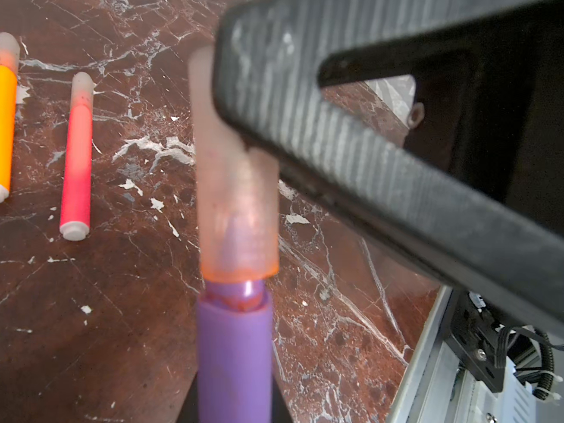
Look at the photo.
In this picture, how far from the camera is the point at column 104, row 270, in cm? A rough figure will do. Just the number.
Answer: 16
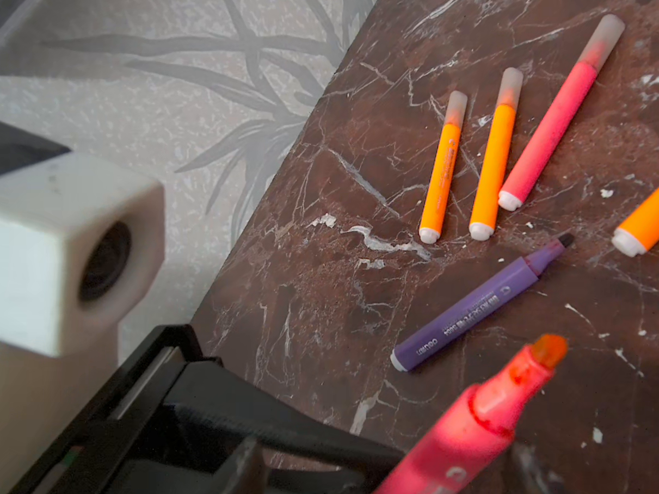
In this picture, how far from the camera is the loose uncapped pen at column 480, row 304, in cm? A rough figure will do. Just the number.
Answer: 20
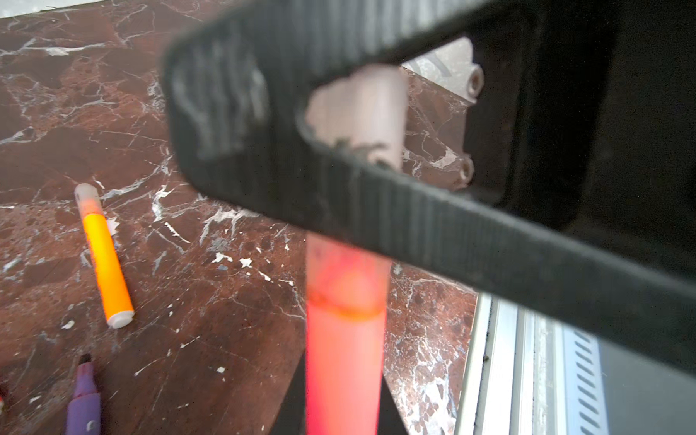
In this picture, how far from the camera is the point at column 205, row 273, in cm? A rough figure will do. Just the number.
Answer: 23
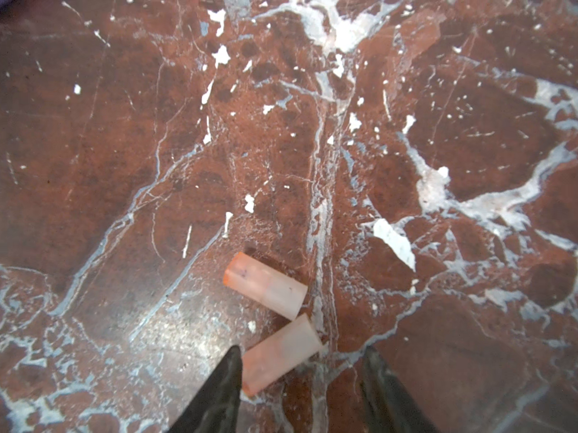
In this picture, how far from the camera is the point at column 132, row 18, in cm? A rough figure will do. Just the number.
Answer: 15
